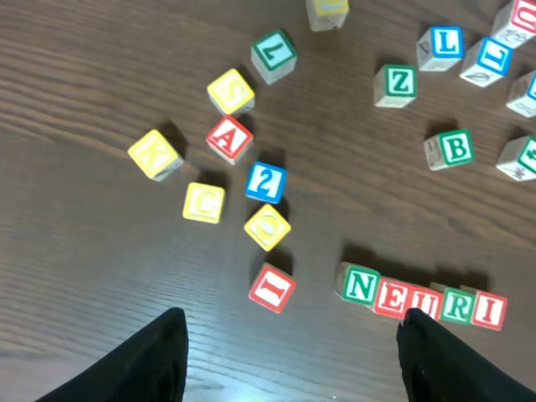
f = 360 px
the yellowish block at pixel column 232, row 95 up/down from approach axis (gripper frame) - 0.7 inches up
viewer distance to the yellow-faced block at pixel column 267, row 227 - 12.1 inches
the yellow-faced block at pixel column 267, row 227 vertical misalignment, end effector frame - 3.2 inches down
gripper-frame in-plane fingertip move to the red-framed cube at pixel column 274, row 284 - 0.5 inches to the left, then 4.9 inches down
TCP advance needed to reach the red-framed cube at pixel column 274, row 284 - 6.8 inches
